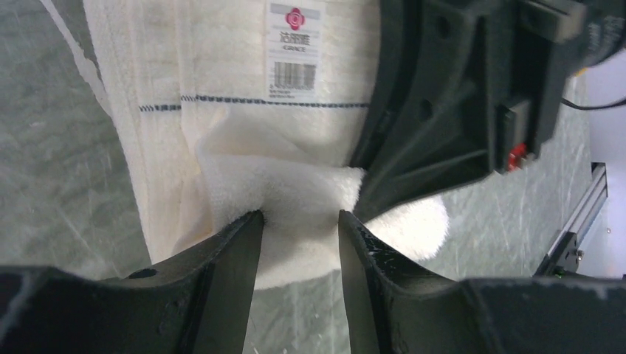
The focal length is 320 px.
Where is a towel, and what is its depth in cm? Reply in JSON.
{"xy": [238, 112], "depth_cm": 15.2}
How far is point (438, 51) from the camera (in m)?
0.114
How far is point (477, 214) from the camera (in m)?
0.320
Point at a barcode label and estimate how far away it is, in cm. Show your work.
Position in the image: (294, 75)
Endpoints: (293, 89), (295, 64)
Size in pixels = √((295 − 293)² + (89 − 64)²) = 25 px
True size ≈ 1.3 cm
Depth = focal length × true size ÷ size in pixels = 320 × 1.3 ÷ 25 = 16.6 cm
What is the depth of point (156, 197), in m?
0.140
